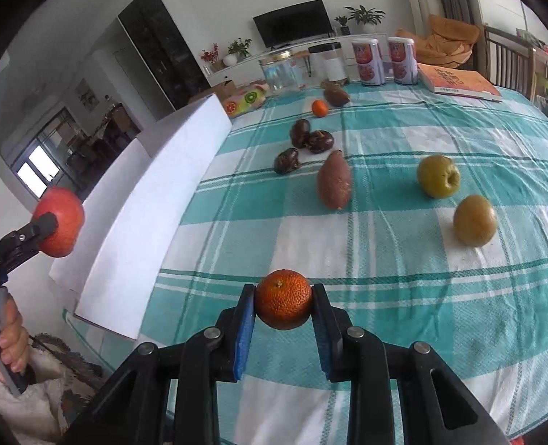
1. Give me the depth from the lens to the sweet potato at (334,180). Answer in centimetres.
22.3 centimetres.
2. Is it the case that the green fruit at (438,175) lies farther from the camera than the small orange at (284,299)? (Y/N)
Y.
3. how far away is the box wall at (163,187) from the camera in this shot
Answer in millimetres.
303 millimetres.
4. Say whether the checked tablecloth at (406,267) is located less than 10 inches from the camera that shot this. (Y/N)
Y.
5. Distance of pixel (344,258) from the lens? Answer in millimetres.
201 millimetres.
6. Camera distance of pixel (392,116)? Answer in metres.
0.316 metres.
